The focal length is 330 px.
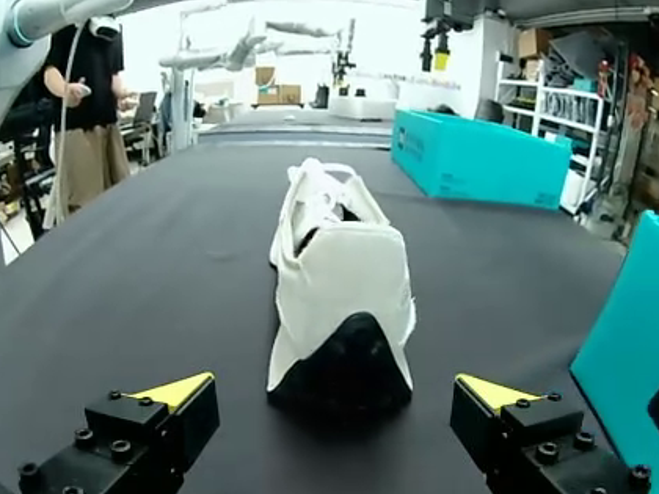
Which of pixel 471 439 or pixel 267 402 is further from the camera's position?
pixel 267 402

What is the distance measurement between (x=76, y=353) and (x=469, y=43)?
18.642 ft

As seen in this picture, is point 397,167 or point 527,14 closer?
point 397,167

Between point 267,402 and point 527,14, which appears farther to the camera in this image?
point 527,14

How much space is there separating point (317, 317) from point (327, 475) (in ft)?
0.288

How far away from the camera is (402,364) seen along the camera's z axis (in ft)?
0.585

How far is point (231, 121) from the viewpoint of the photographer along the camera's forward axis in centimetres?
177.7

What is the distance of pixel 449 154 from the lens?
520 millimetres

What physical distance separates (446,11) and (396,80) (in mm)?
3696

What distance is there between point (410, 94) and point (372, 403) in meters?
4.866

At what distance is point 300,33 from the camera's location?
5.049 feet

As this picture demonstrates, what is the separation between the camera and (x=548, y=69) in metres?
2.886

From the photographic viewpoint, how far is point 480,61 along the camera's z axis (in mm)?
4145

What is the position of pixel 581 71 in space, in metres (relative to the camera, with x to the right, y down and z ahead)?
(2.503, -1.810, 2.236)

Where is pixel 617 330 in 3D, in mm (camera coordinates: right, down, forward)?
(201, 56, 159)

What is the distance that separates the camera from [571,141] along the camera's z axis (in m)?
2.873

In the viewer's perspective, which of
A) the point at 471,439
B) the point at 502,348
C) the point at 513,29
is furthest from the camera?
the point at 513,29

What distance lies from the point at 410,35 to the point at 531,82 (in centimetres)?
191.1

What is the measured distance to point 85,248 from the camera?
1.172 ft

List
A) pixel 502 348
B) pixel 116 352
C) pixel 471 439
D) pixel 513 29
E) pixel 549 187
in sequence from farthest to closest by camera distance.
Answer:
1. pixel 513 29
2. pixel 549 187
3. pixel 502 348
4. pixel 116 352
5. pixel 471 439

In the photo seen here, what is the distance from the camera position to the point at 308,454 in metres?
0.156

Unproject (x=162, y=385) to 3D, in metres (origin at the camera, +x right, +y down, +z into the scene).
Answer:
(-0.115, 0.093, 0.190)

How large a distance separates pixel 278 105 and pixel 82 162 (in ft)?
11.840
